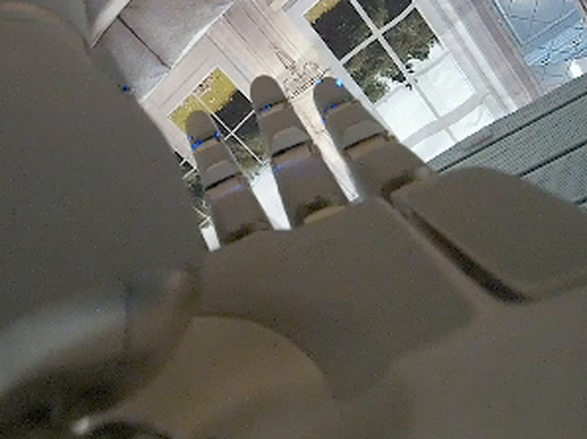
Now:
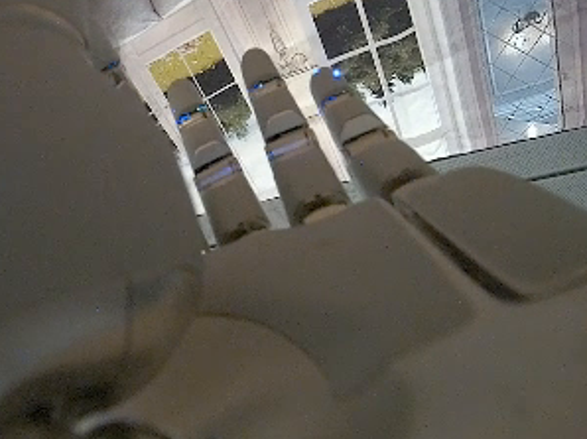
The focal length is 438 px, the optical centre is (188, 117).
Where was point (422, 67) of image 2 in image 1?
[435, 39]
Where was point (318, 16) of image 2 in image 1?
[316, 22]
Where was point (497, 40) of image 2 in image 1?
out of view
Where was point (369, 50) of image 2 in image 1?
[375, 39]
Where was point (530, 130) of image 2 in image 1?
[573, 69]
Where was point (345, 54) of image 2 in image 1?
[354, 49]
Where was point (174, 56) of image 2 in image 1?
[191, 100]
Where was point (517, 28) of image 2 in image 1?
out of view
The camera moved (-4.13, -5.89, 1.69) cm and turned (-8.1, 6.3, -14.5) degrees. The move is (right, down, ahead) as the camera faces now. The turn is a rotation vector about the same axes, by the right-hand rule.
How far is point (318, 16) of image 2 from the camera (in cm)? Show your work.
Same point in image 1: (316, 22)
Lens distortion: small, but non-square pixels can throw off triangulation
Depth by eye ≈ 84.4 cm
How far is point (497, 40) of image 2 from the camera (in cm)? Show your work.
Same point in image 1: out of view, so can't triangulate
Depth by eye ≈ 83.5 cm
